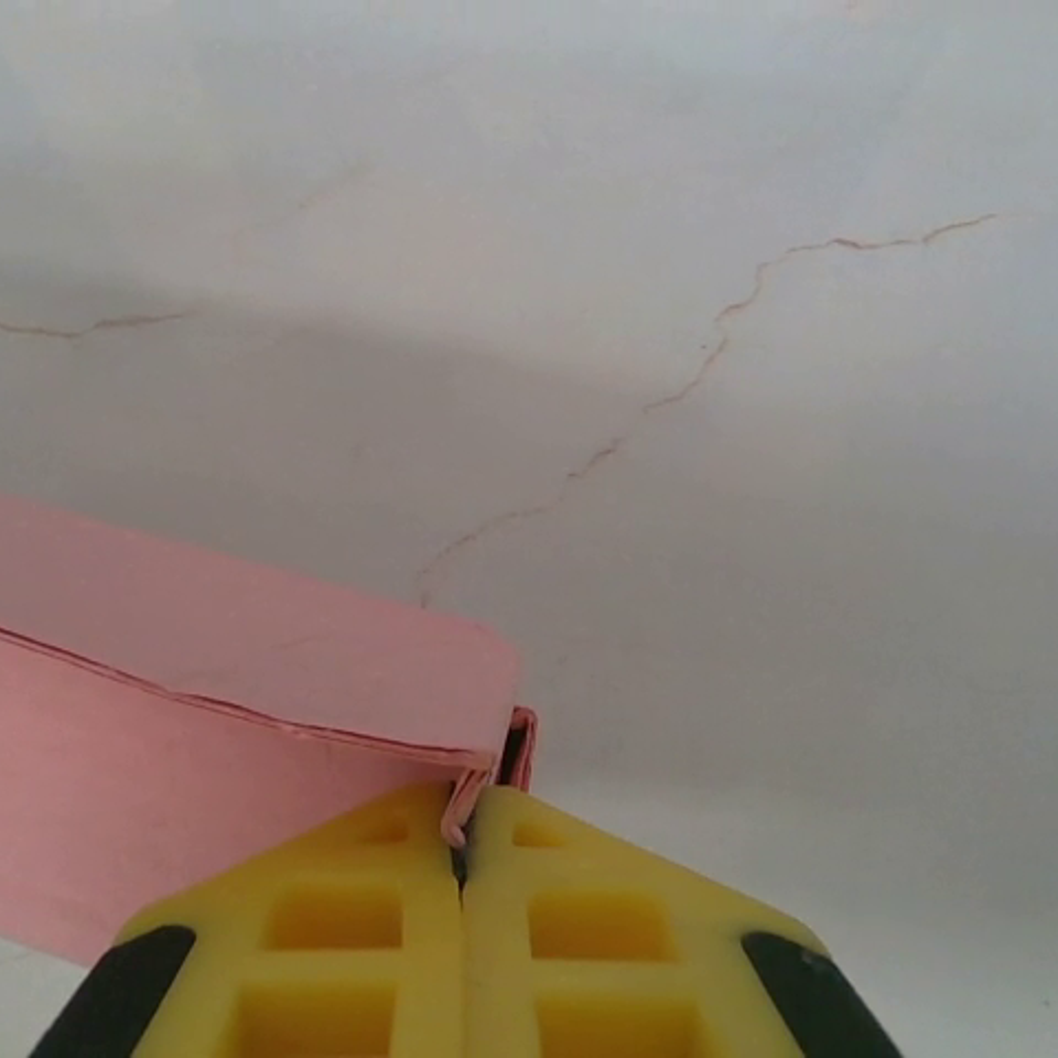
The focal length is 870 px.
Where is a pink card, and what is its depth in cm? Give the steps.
Location: (34, 717)
Edge pixels: (47, 949), (158, 540)
Size in pixels = sqrt((158 - 47)^2 + (949 - 540)^2) = 424 px
Actual size: about 5.7 cm
Distance = focal length * actual size / size in pixels = 870 * 5.7 / 424 = 11.7 cm
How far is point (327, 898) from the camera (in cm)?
7.1
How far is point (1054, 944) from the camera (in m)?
0.186
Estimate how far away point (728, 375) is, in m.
0.234
